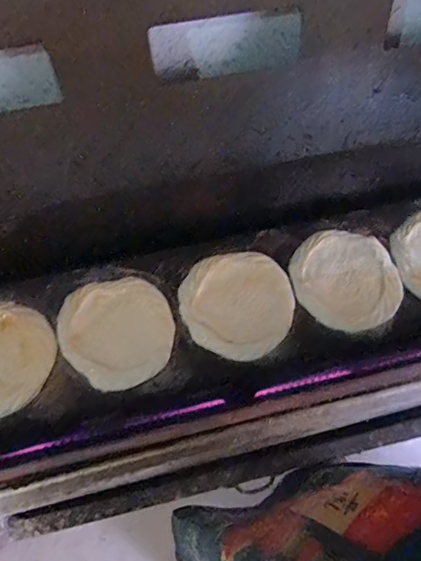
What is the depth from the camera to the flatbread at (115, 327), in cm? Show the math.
Edge pixels: (55, 329), (175, 329)
Real size parallel to the image plane ≈ 14.9 cm
Apparent size = 175 - 55 = 120 px
Focal length ≈ 440 px
Depth = focal length * real size / apparent size = 440 * 14.9 / 120 = 54.6 cm
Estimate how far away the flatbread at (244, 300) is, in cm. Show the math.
Edge pixels: (178, 306), (295, 306)
Real size parallel to the image plane ≈ 14.9 cm
Apparent size = 295 - 178 = 117 px
Depth = focal length * real size / apparent size = 440 * 14.9 / 117 = 56.0 cm
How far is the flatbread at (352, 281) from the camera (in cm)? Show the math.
Edge pixels: (291, 281), (401, 282)
Real size parallel to the image plane ≈ 14.5 cm
Apparent size = sqrt((401 - 291)^2 + (282 - 281)^2) = 110 px
Depth = focal length * real size / apparent size = 440 * 14.5 / 110 = 58.0 cm
